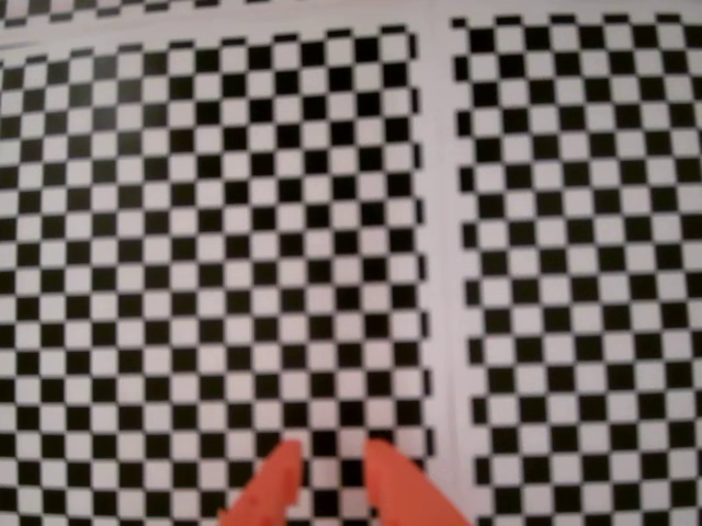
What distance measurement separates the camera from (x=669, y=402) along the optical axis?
0.094 metres

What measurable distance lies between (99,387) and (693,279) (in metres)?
0.155

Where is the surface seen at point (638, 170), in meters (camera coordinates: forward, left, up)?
(0.097, -0.074, 0.025)

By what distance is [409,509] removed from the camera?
6.9 centimetres

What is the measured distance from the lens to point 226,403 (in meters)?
0.099

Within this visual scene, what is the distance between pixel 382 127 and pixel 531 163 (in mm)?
39

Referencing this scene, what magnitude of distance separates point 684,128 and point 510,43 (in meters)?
0.050

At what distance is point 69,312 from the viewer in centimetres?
10.1

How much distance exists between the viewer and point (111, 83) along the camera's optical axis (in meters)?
0.102

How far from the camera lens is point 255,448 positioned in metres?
0.099

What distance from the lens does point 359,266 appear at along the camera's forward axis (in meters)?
0.099

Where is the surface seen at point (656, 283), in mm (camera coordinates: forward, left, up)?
(95, -77, -4)

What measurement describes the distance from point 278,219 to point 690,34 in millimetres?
121

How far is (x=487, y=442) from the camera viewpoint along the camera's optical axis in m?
0.096

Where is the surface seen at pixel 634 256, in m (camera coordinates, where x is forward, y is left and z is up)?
(0.096, -0.072, 0.003)

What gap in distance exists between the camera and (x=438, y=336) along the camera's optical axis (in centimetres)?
9.8

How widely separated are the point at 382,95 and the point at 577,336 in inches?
3.12
